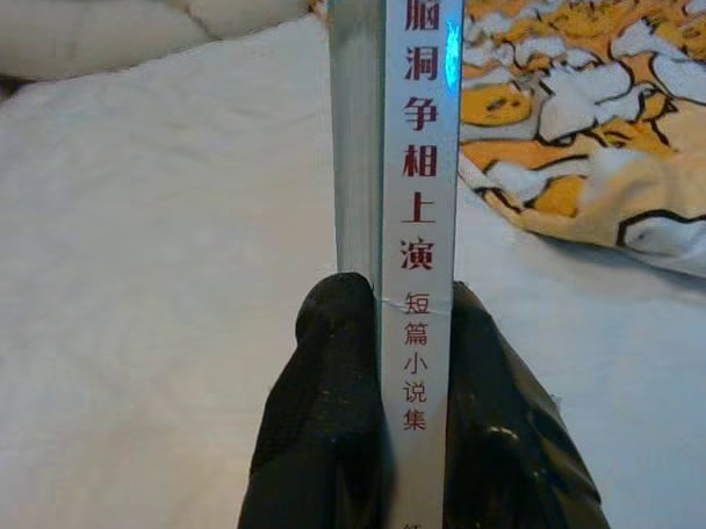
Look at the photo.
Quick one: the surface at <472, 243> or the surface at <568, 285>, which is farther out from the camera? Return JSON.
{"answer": "surface at <472, 243>"}
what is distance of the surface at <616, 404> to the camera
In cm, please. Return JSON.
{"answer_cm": 27.1}
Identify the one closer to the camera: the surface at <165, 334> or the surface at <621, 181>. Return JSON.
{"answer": "surface at <621, 181>"}
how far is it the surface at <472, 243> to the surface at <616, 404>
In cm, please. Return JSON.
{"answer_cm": 16.1}
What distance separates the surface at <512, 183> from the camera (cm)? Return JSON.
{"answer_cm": 42.3}
